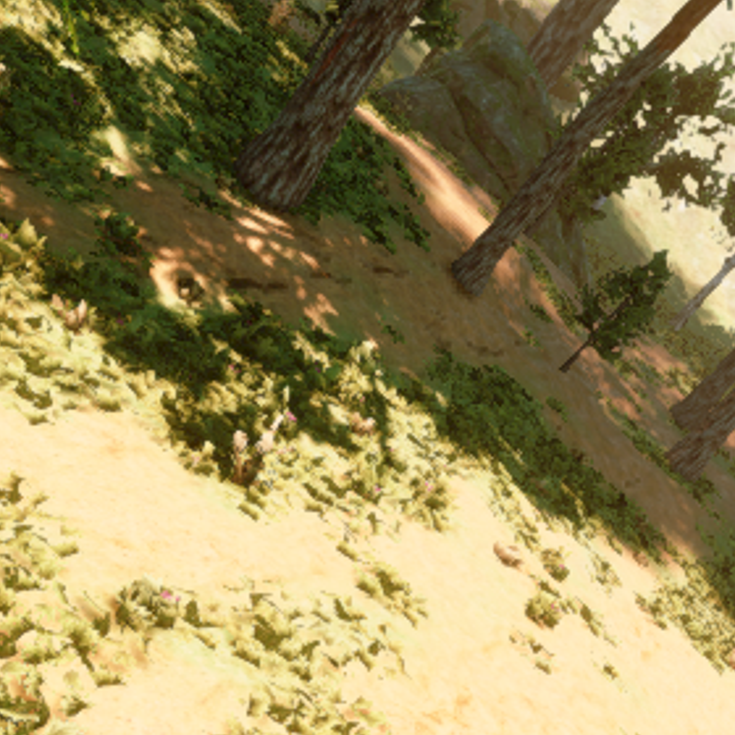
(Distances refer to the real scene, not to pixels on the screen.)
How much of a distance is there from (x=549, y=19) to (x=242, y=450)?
26.1 m

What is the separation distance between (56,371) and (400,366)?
655 centimetres

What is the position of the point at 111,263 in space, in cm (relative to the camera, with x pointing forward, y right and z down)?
(1175, -317, -119)

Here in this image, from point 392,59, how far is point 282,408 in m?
29.9

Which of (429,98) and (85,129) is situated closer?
(85,129)

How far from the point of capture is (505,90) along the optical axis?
29.9 m

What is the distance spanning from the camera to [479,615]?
33.5 feet

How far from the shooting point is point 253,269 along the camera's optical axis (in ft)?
45.5

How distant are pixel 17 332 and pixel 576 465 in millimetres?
11533

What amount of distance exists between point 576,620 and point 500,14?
34.6 meters

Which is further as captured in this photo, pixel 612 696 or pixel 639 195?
pixel 639 195

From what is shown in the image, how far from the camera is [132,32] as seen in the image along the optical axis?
16135 millimetres

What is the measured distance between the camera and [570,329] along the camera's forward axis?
24.4m

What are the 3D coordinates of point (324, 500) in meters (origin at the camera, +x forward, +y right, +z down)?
(10.39, -0.50, 1.68)

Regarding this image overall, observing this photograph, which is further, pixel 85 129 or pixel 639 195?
pixel 639 195

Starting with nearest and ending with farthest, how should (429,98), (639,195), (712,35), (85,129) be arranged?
(85,129), (429,98), (639,195), (712,35)

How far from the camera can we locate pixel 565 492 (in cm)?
1632

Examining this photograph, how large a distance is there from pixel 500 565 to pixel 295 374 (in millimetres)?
4063

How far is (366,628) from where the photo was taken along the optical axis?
863cm

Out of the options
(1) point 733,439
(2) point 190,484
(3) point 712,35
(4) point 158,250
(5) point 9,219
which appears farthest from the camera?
(3) point 712,35

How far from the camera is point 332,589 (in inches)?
354

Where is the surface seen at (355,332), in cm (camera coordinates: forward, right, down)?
(1468, -12, -49)

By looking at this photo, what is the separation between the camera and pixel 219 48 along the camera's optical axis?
18030 millimetres
